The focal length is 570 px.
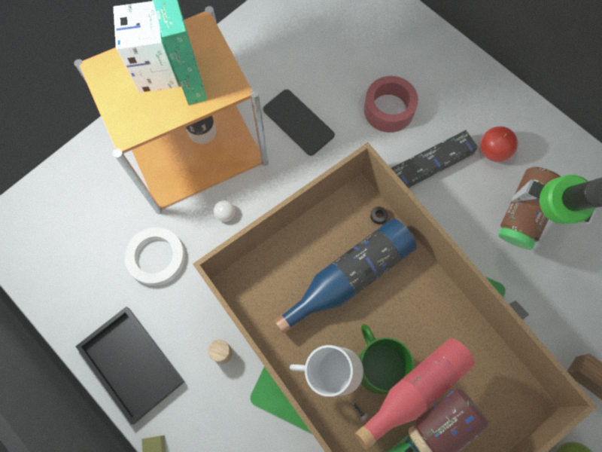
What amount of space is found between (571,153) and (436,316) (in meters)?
0.465

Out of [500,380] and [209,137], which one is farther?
[209,137]

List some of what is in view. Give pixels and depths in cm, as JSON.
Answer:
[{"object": "gear", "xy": [380, 211], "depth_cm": 116.1}, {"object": "tray", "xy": [129, 364], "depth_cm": 107.9}, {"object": "jar", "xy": [526, 213], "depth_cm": 103.6}, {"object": "phone", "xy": [299, 122], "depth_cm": 123.2}]

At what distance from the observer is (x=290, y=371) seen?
3.521ft

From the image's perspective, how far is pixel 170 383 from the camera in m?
1.068

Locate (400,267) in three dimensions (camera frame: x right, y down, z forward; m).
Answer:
(0.197, 0.083, 1.134)

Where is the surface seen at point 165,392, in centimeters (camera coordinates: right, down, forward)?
(-24.6, 30.4, 104.4)

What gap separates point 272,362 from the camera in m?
1.078

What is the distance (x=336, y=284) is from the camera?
1048mm

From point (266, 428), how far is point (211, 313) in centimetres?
23.7

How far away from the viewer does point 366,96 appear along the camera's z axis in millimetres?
1205

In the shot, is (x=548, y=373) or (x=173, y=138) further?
(x=173, y=138)

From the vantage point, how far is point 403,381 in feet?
3.059

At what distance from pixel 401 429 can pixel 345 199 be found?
456mm

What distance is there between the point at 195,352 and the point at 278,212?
309mm

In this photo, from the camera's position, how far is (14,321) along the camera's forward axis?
1176 millimetres

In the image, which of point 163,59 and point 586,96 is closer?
point 163,59

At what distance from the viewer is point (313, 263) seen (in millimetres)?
1138
